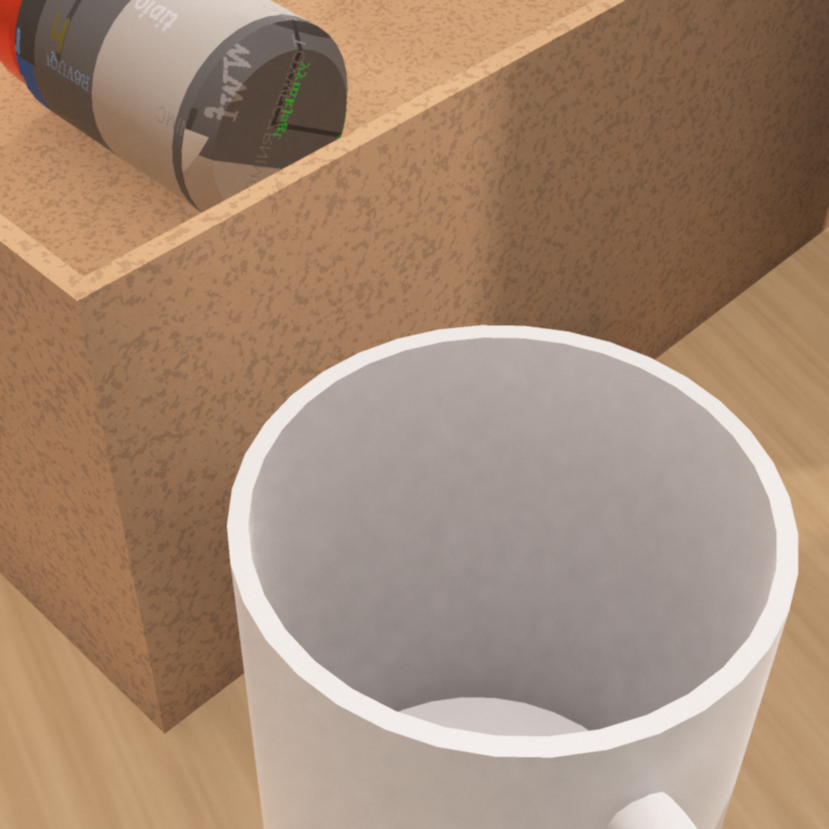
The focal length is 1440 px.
camera range to the spot at pixel (229, 737) (centimeters) = 30.6
range to the spot at pixel (778, 661) (centimeters) = 32.1
distance between the spot at pixel (803, 729) and the spot at pixel (703, 671) (centimeters) = 6.9
the spot at pixel (54, 282) z-depth (centimeters) = 22.6
the spot at pixel (712, 719) distance from viewpoint (centimeters) = 19.0
depth to the spot at pixel (703, 671) (centimeters) = 25.3
